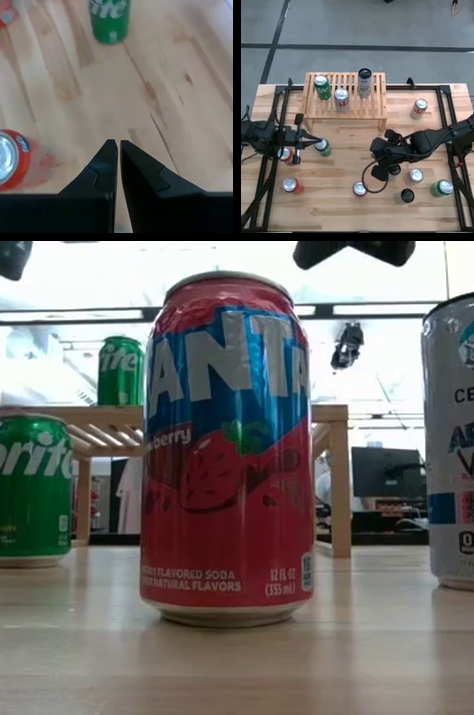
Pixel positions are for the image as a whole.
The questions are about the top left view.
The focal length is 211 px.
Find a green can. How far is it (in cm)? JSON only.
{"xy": [109, 18], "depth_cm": 30.3}
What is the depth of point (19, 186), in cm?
22.0
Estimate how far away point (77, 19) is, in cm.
39.2
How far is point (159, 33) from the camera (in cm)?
37.5
